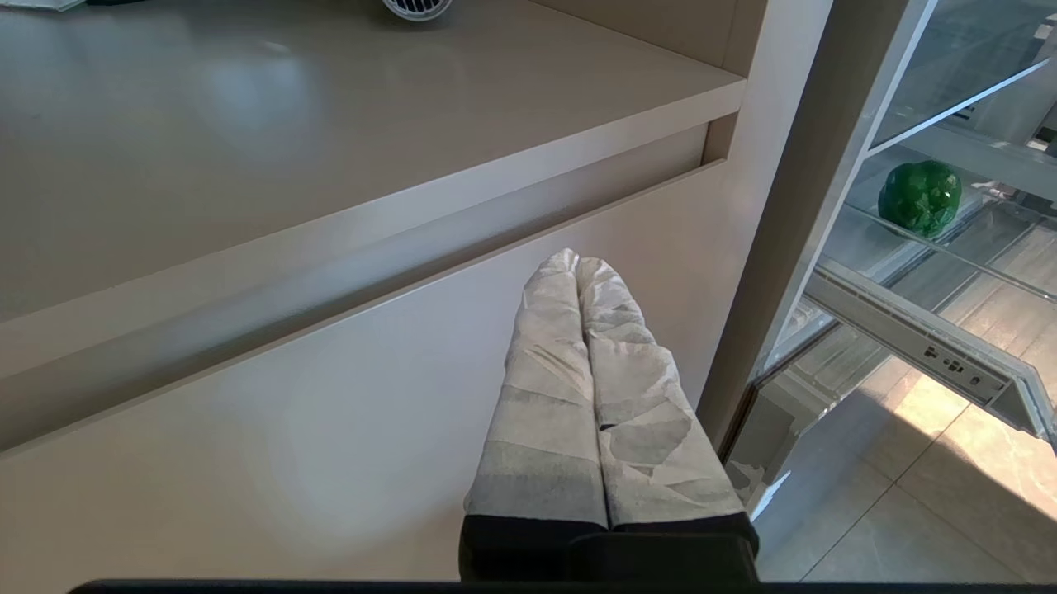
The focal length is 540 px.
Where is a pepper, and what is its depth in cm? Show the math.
Pixel: (919, 196)
Edges: (907, 229), (935, 161)
Apparent size = √((935 - 907)² + (229 - 161)²) = 74 px
Real size ≈ 8.1 cm
Distance = focal length · real size / apparent size = 540 · 8.1 / 74 = 59.1 cm
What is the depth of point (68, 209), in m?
0.199
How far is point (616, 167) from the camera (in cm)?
28.7
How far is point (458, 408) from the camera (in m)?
0.324
